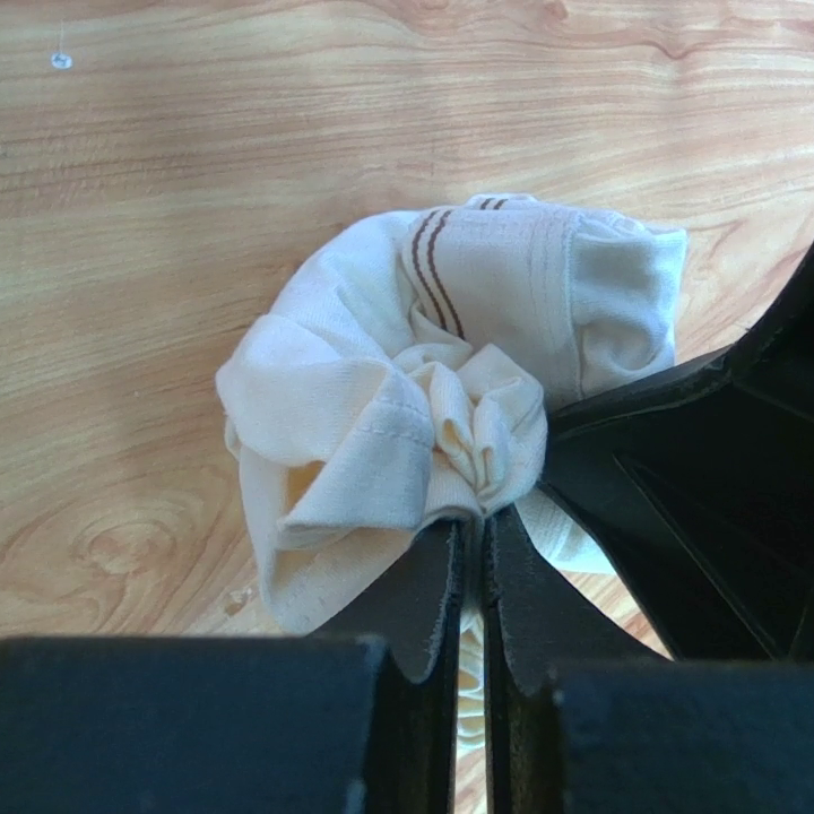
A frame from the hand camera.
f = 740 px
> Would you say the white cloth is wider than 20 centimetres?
no
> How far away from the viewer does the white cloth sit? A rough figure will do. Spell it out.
fourteen centimetres
